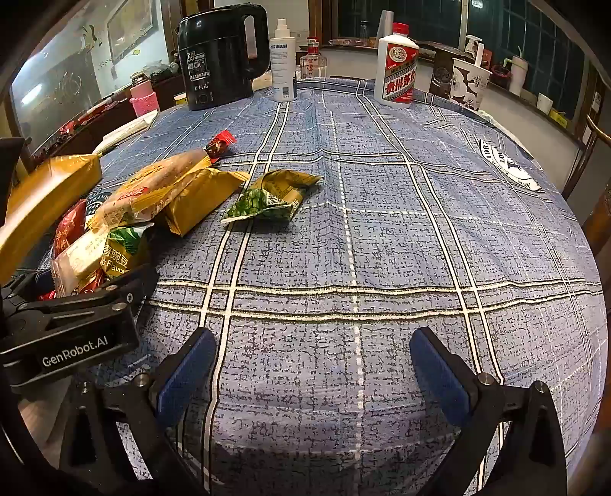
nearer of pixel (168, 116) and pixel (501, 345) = pixel (501, 345)
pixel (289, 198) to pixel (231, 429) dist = 15 cm
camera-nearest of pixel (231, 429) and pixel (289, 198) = pixel (231, 429)
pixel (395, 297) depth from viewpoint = 13 cm
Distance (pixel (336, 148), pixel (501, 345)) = 23 cm
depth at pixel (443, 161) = 23 cm
